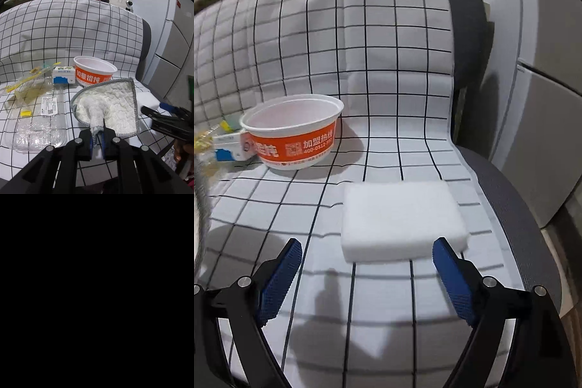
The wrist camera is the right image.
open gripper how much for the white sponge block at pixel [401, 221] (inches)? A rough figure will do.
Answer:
3
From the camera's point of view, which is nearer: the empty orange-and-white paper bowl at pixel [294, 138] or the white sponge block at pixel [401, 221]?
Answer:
white sponge block
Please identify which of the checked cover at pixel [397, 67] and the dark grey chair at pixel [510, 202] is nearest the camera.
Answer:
dark grey chair
